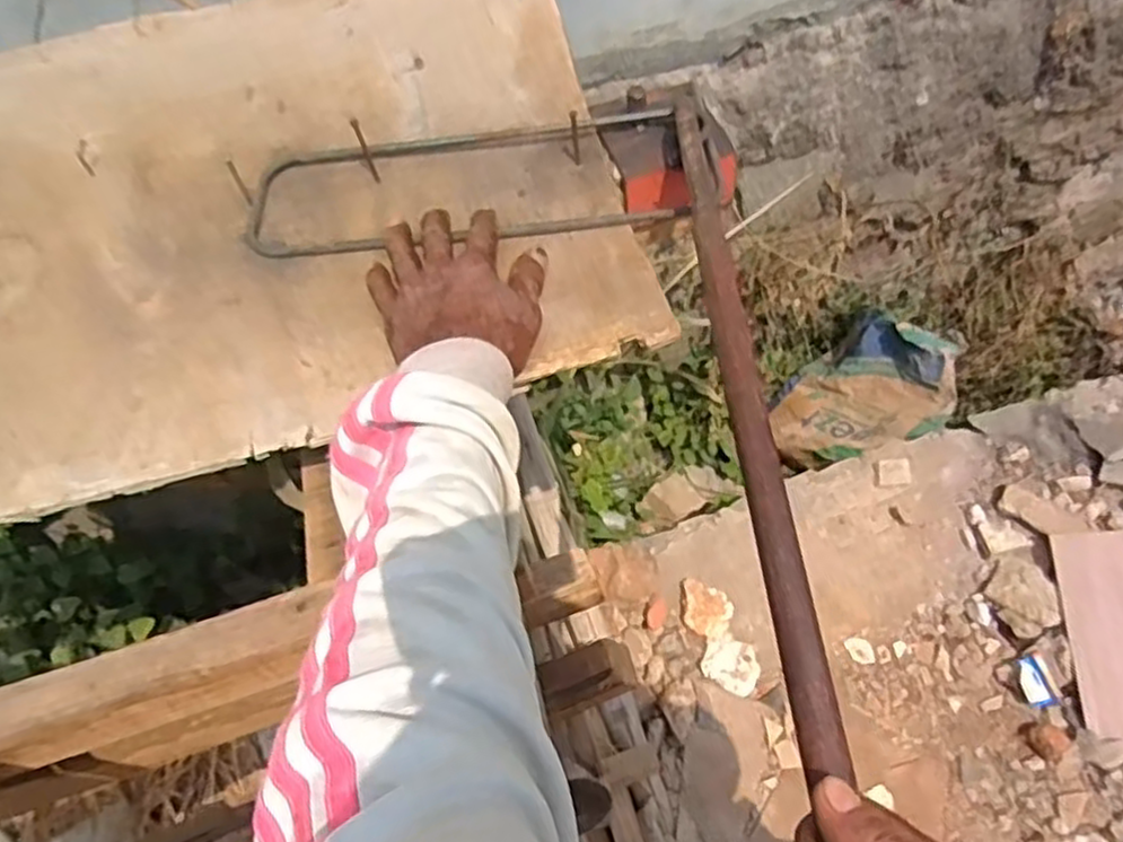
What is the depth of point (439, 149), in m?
0.60
